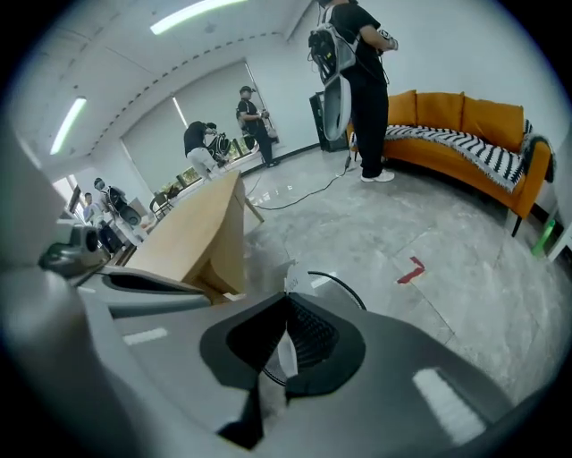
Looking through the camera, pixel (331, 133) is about 0.8 metres away.
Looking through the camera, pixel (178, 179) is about 2.6 metres away.
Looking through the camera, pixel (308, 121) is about 2.5 metres away.
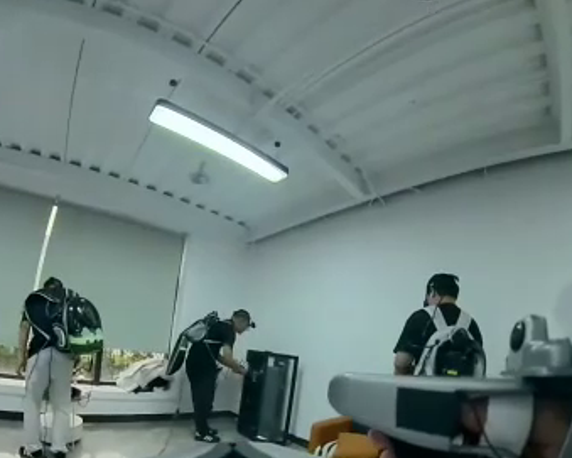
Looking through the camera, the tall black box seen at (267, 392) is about 2.3 metres away.
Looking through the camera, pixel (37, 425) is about 0.9 metres away.
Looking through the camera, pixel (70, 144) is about 2.1 metres away.
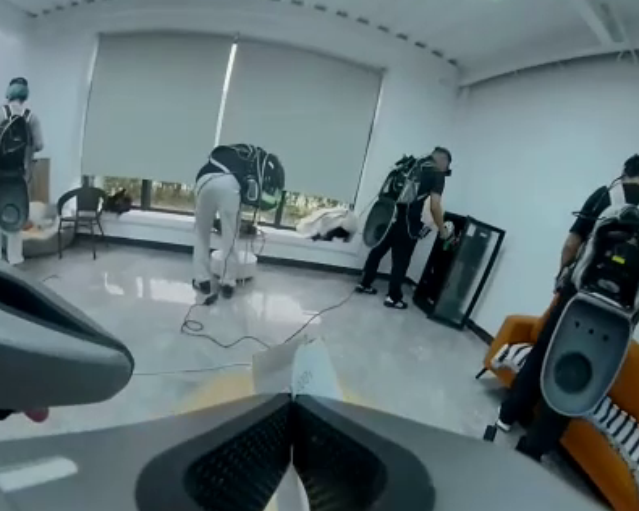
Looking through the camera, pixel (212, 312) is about 1.5 metres away.
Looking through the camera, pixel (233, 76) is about 2.2 metres away.
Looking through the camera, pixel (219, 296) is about 1.8 metres away.
